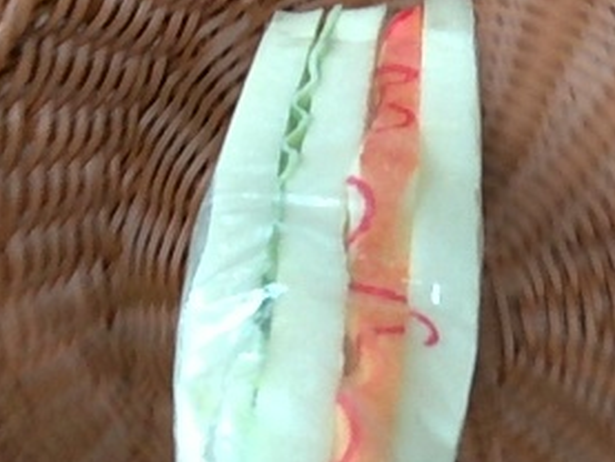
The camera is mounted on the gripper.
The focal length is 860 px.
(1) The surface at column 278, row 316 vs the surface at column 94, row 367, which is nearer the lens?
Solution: The surface at column 278, row 316
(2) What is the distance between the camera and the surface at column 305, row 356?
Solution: Roughly 0.135 m
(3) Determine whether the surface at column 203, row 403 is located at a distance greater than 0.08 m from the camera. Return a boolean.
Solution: True
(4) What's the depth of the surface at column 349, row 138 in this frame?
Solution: Roughly 0.162 m
